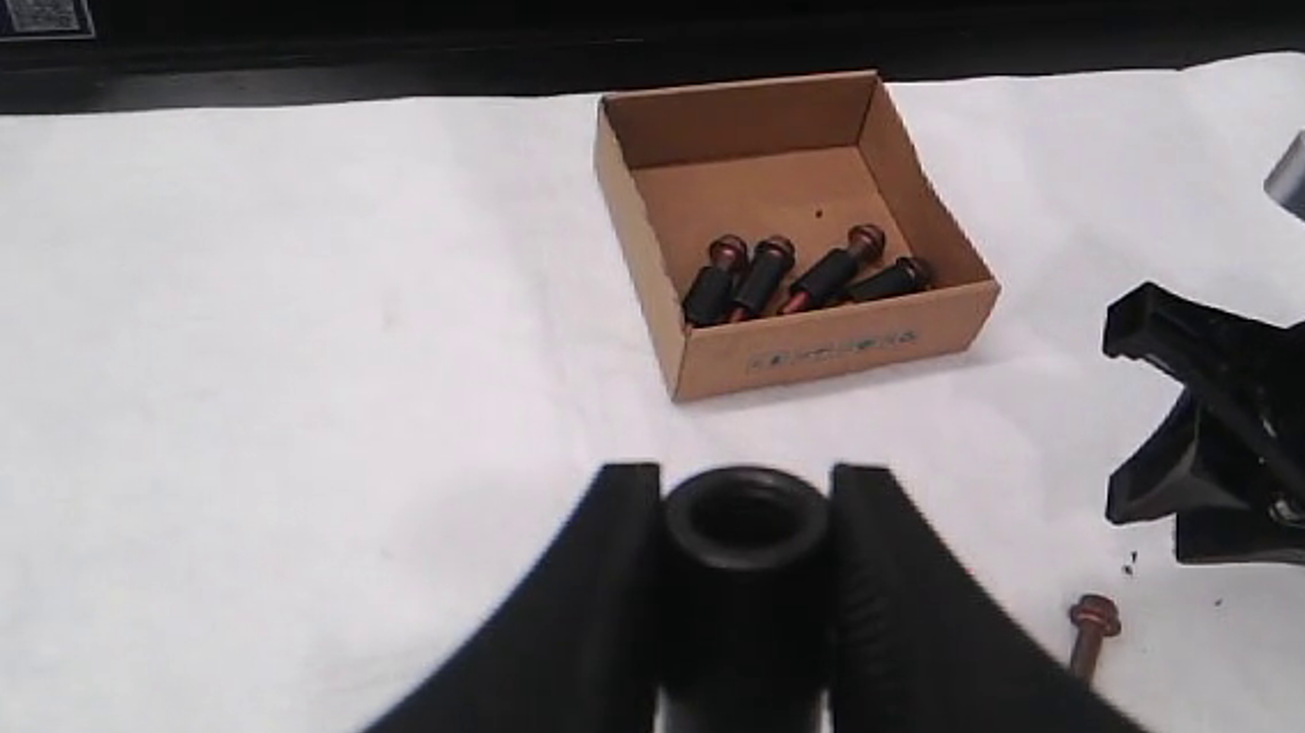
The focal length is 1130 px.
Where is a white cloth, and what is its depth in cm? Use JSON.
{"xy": [325, 350], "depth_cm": 48.7}
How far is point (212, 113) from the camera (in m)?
0.56
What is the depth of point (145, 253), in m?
0.50
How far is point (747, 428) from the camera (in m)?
0.50
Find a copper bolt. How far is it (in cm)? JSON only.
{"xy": [1094, 614], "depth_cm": 46.0}
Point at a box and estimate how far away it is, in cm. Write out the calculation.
Pixel: (805, 159)
Edge pixels: (624, 254), (933, 194)
Span in the image = √((933 − 624)² + (254 − 194)²) = 315 px
Real span ≈ 15.5 cm
Distance = focal length × real span ÷ span in the image = 1130 × 15.5 ÷ 315 = 55.6 cm
